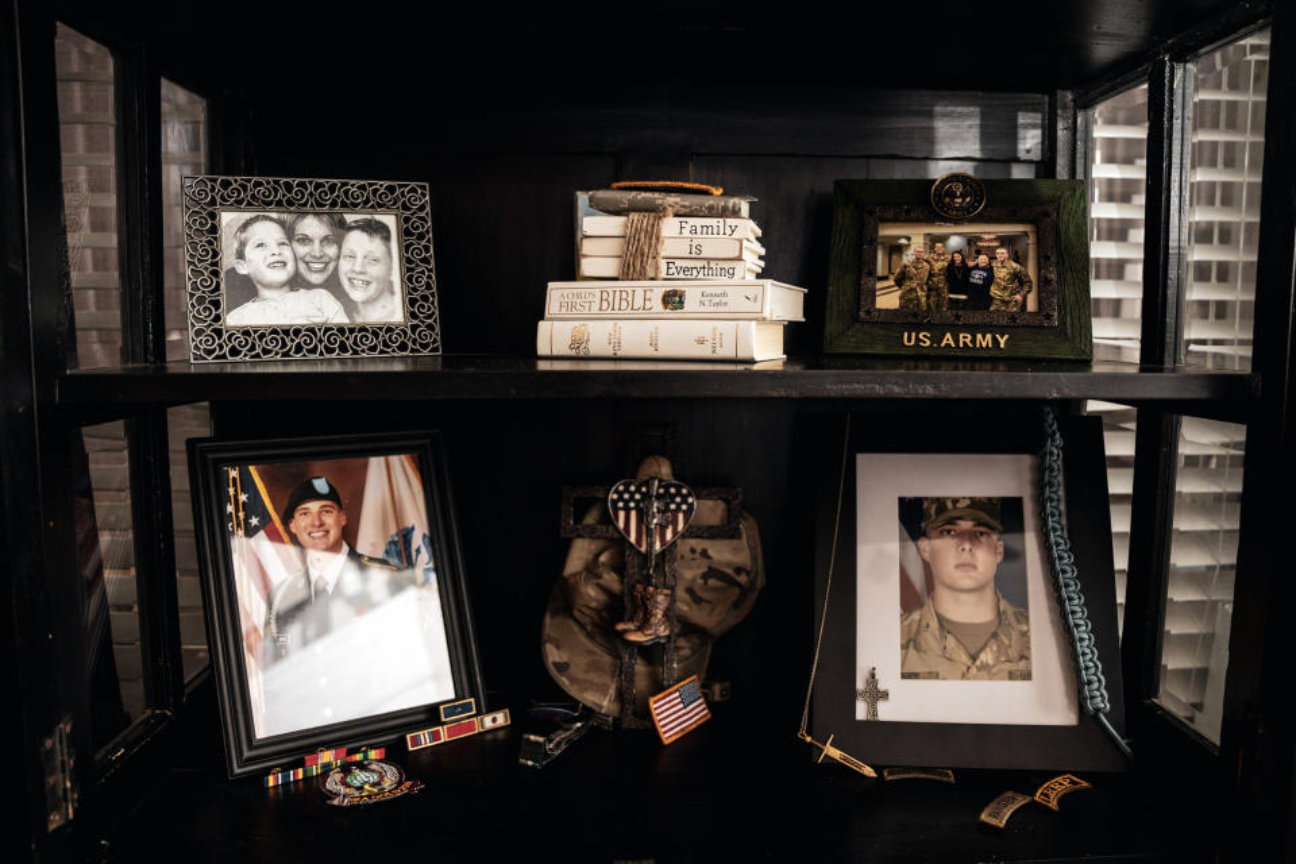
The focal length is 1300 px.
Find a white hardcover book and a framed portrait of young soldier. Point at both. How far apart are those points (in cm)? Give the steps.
White hardcover book: pixel (677, 301), depth ≈ 111.4 cm
Framed portrait of young soldier: pixel (967, 601), depth ≈ 118.4 cm
Gap across the image ≈ 37.7 cm
Depth gap = 118.4 - 111.4 = 7.0 cm
Distance = sqrt(gap across the image^2 + depth gap^2) = sqrt(37.7^2 + 7.0^2) = 38.3 cm
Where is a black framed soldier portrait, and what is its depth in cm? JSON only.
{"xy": [330, 591], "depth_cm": 118.3}
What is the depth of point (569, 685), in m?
1.257
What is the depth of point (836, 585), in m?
1.192
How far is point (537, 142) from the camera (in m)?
1.283
